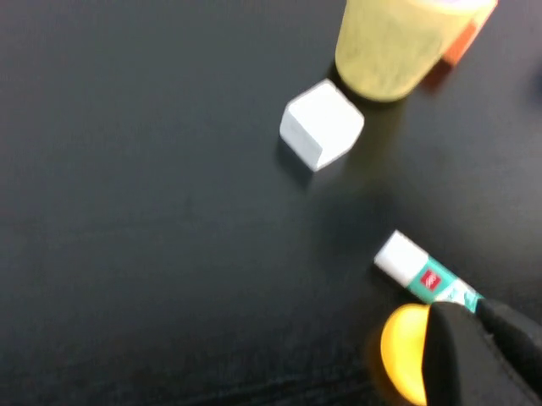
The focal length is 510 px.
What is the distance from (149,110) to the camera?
1.107 feet

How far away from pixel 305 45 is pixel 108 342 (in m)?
0.251

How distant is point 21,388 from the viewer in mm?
248

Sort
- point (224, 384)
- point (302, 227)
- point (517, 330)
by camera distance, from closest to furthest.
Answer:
1. point (517, 330)
2. point (224, 384)
3. point (302, 227)

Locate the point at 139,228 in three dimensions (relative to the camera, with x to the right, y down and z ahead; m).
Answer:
(-0.077, 0.012, 0.296)

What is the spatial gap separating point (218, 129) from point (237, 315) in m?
0.126

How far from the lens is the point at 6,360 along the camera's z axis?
0.253 metres

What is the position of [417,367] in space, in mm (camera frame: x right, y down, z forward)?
(67, 74, 242)

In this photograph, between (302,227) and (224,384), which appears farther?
(302,227)

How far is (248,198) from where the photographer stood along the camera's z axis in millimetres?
315

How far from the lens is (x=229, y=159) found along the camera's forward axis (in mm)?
327

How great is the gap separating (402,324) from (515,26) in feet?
1.006

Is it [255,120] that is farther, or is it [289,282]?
[255,120]

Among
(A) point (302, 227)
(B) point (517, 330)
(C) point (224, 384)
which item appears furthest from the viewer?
(A) point (302, 227)

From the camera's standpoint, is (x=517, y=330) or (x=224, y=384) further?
(x=224, y=384)

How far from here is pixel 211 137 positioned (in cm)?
33.4

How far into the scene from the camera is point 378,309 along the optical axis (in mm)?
285

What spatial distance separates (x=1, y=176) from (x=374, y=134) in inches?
9.14

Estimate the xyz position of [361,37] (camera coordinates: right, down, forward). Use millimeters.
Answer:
(53, -103, 311)

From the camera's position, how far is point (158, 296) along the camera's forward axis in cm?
28.0

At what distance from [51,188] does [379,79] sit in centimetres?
21.2

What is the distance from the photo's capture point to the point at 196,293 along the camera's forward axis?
0.283 meters

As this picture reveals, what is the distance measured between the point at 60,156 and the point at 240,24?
16.9cm
